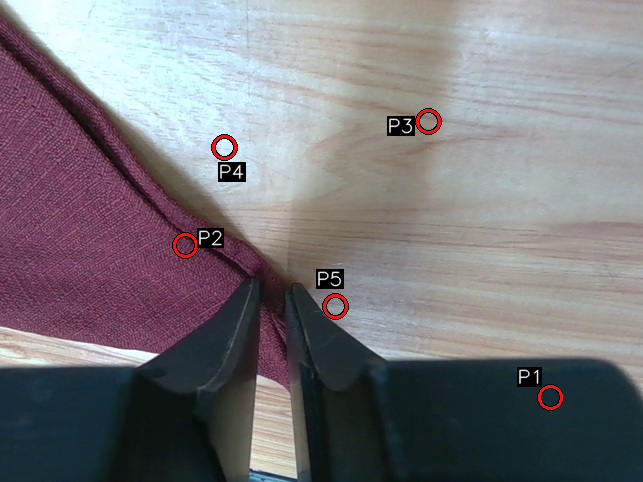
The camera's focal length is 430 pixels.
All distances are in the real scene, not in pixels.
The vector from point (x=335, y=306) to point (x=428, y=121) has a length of 7.0 centimeters.
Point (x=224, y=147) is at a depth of 12.5 centimeters.
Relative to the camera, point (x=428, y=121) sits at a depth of 11.5 centimeters.
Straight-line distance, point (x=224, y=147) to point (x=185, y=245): 3.8 centimeters.
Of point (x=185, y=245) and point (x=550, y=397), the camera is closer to point (x=550, y=397).
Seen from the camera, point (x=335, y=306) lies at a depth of 15.3 centimeters.
